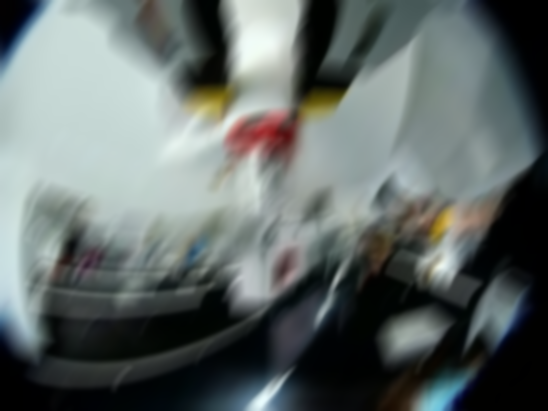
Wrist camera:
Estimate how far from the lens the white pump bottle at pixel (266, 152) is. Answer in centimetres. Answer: 8.2 centimeters
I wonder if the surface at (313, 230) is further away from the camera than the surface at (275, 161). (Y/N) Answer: Y
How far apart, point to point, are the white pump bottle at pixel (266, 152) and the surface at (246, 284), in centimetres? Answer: 471.0 centimeters
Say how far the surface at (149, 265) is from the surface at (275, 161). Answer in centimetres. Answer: 478.0 centimeters
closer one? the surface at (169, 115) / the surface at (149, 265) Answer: the surface at (169, 115)
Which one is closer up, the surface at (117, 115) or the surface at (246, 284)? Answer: the surface at (117, 115)
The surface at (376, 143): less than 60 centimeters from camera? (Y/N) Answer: Y
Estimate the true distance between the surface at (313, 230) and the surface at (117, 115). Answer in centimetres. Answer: 68.4 centimeters
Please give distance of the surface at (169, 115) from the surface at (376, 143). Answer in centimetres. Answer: 38.1 centimeters
